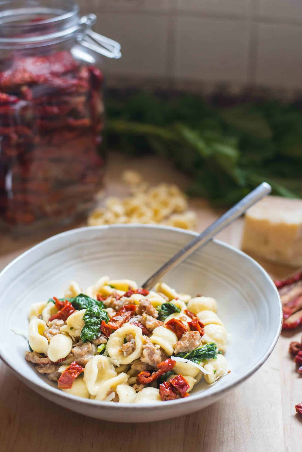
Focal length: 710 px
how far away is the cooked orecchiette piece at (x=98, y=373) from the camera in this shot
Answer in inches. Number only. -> 20.7
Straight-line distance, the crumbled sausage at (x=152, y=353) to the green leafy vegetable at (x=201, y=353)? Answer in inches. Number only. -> 1.5
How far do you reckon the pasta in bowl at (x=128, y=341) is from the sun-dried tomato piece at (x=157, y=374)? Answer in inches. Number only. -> 1.4
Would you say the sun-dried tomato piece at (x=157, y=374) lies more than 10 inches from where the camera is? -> yes
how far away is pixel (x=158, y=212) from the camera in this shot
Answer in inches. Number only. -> 31.3
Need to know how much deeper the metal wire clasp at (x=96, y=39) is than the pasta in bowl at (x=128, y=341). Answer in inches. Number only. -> 8.7
